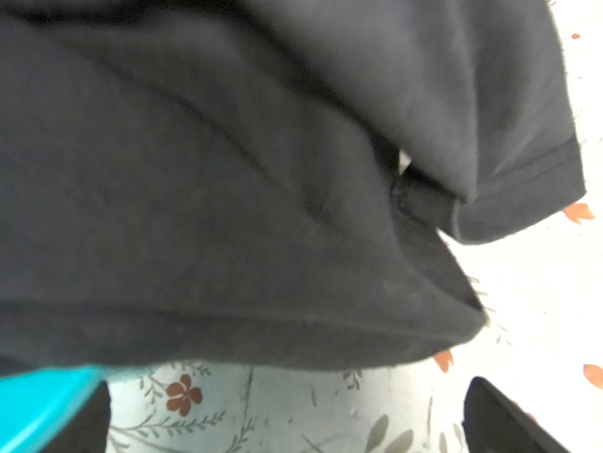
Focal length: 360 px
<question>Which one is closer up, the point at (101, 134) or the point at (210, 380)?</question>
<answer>point at (101, 134)</answer>
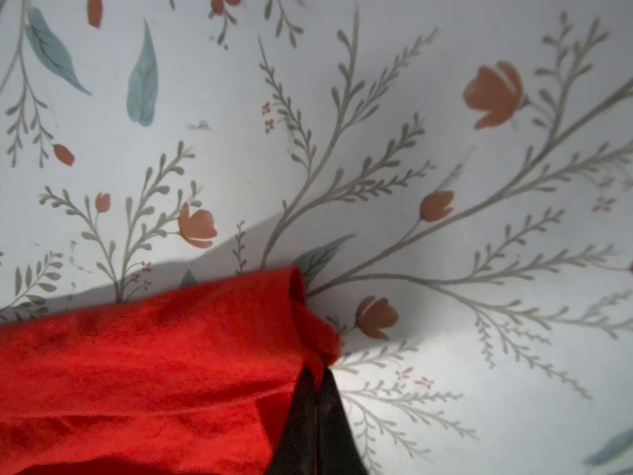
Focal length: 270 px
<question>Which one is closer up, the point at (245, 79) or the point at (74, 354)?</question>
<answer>point at (245, 79)</answer>
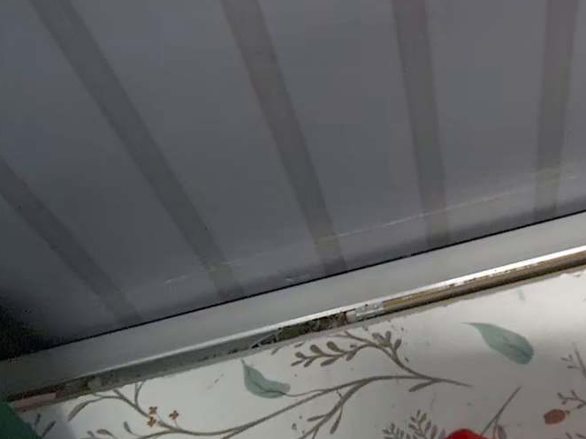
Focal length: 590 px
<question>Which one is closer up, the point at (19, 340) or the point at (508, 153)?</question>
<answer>point at (508, 153)</answer>
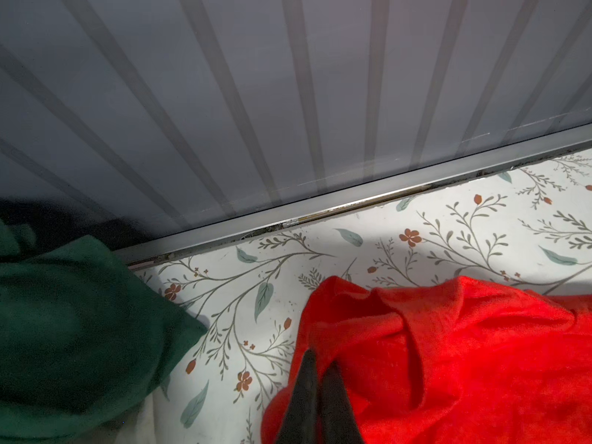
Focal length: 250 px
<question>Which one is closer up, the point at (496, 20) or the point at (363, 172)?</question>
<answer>point at (496, 20)</answer>
